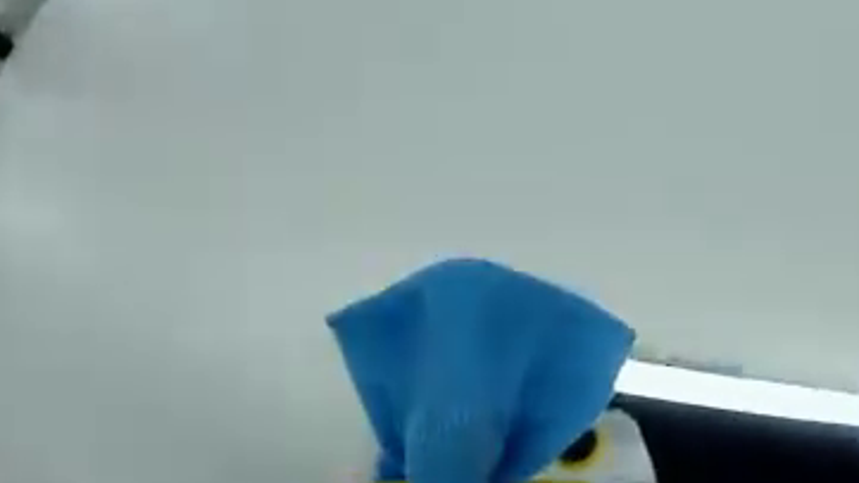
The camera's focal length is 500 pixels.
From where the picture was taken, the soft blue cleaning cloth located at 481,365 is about 10 cm away.
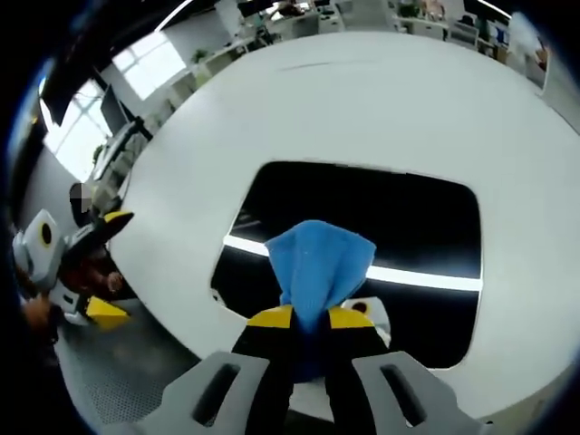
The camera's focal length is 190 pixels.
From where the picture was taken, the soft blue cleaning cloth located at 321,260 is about 11 cm away.
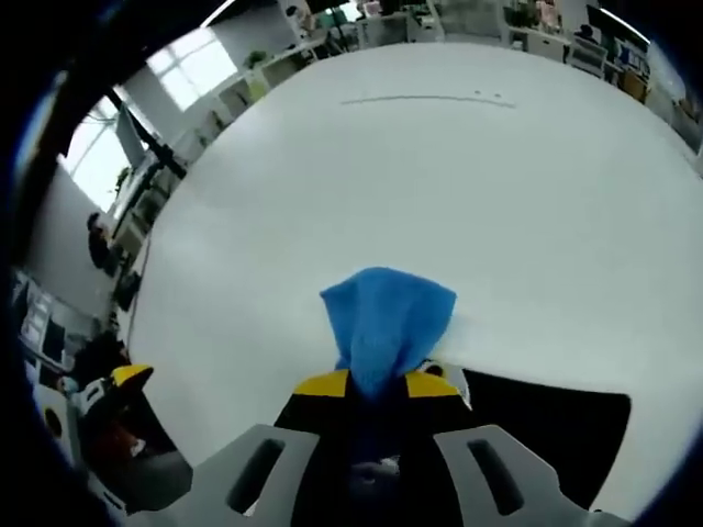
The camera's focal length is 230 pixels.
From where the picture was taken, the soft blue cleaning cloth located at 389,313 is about 11 cm away.
